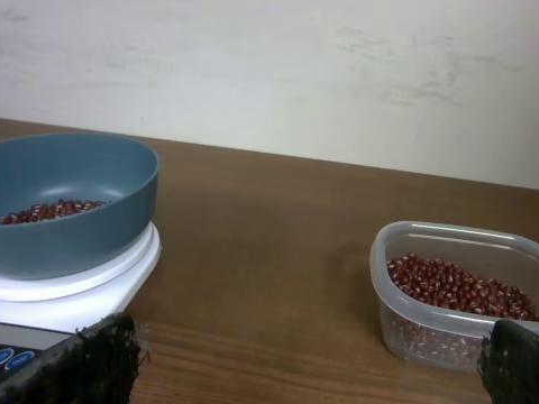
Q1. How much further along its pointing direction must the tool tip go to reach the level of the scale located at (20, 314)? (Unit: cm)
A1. 13.4 centimetres.

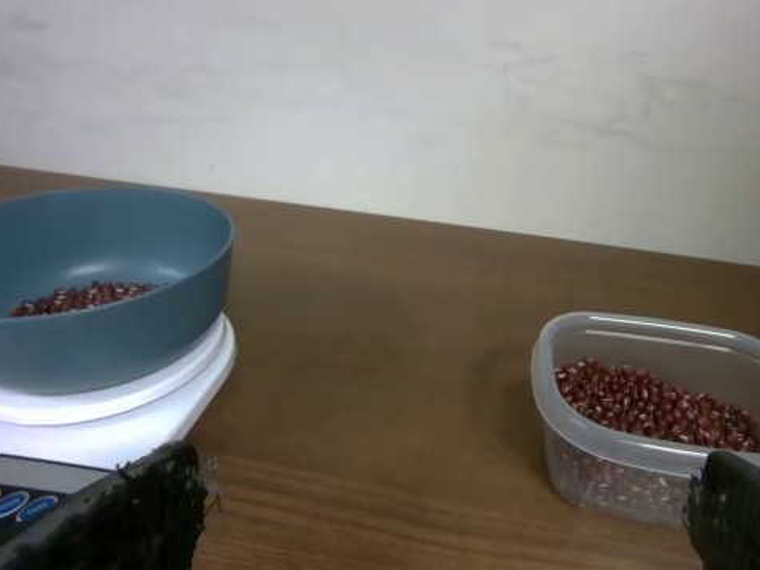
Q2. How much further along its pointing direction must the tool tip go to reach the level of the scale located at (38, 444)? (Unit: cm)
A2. 13.4 centimetres.

